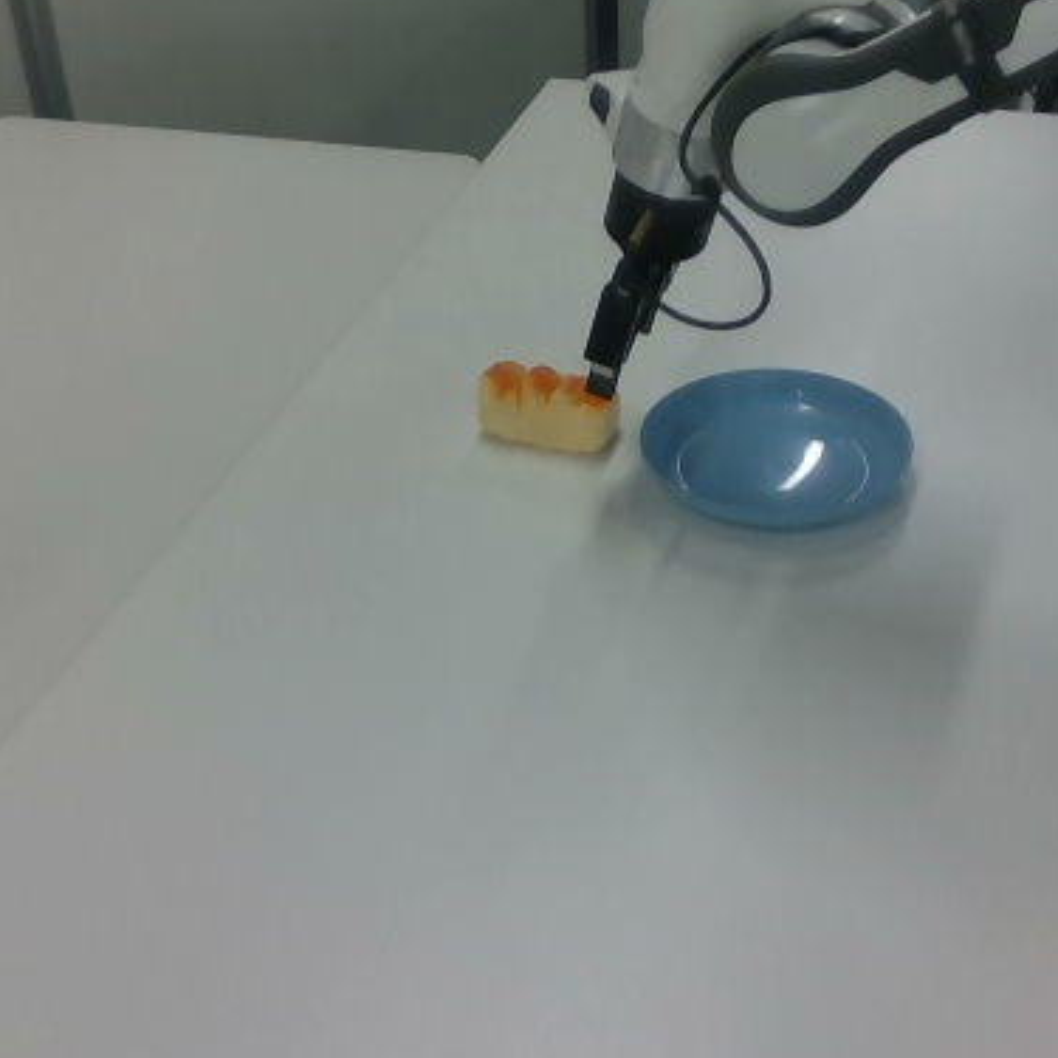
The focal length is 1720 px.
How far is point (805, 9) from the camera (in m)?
1.043
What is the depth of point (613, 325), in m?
1.176
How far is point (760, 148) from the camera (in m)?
0.985
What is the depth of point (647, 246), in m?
1.167
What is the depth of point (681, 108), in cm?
108.9
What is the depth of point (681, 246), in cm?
116.7
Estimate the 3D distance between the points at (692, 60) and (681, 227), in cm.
12.5
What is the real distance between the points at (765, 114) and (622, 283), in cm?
21.7
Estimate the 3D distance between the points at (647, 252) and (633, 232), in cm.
1.7
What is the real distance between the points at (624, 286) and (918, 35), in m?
0.292
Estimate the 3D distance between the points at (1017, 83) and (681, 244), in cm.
28.3
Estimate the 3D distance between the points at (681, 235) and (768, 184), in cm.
16.7
